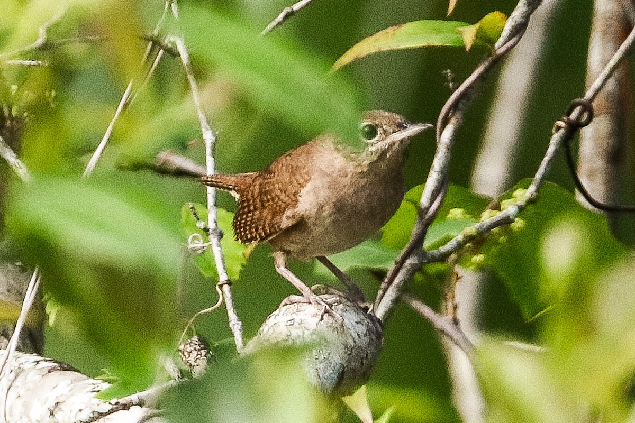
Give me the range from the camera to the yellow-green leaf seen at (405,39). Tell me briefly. 39.4 cm, roughly.
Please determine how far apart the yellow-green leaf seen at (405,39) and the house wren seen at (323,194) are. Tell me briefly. Approximately 9.2 cm.
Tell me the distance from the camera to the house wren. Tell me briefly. Looks like 45.9 cm.
